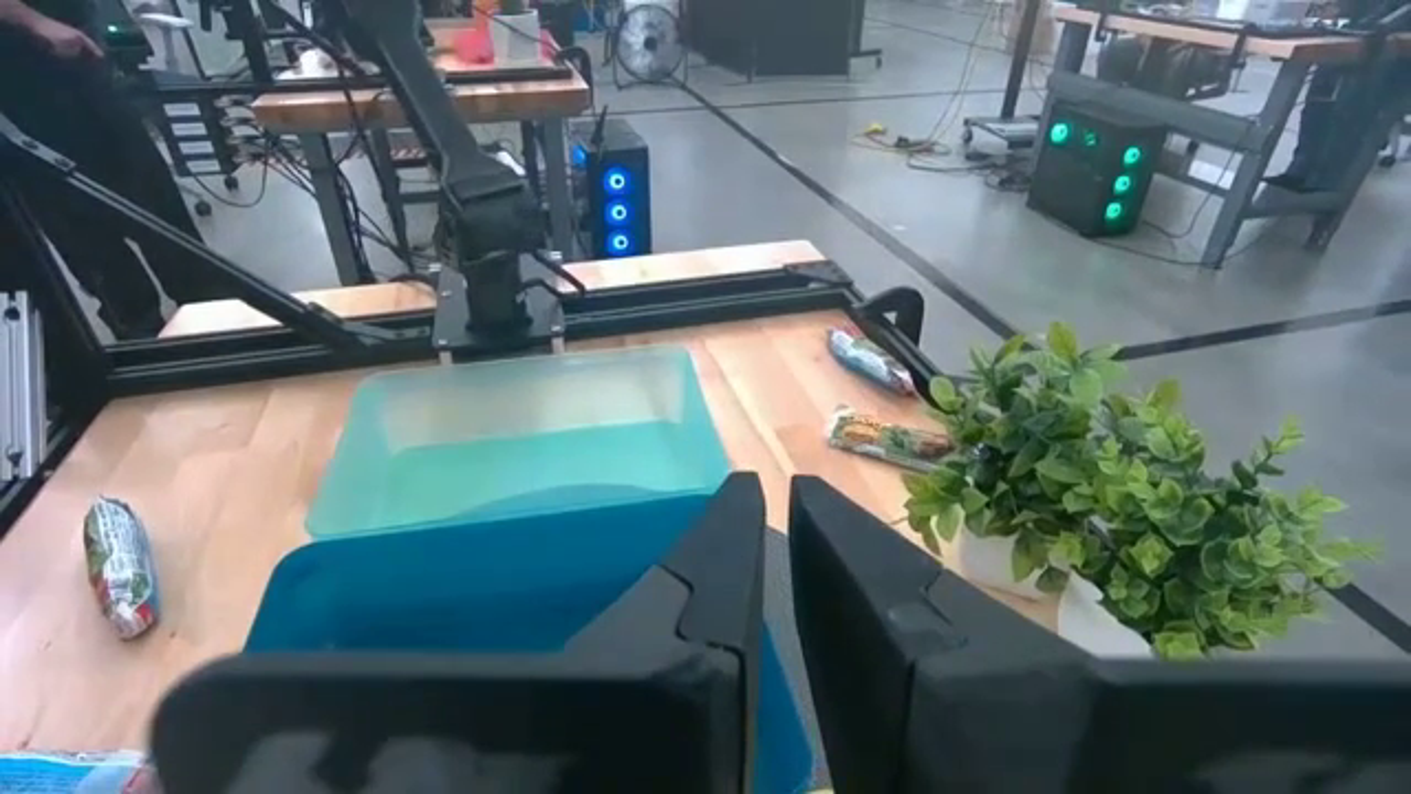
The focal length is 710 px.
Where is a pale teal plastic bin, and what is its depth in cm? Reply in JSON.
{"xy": [545, 433], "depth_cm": 59.8}
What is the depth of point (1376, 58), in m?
2.746
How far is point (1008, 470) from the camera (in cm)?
41.0
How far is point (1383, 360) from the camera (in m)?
2.375
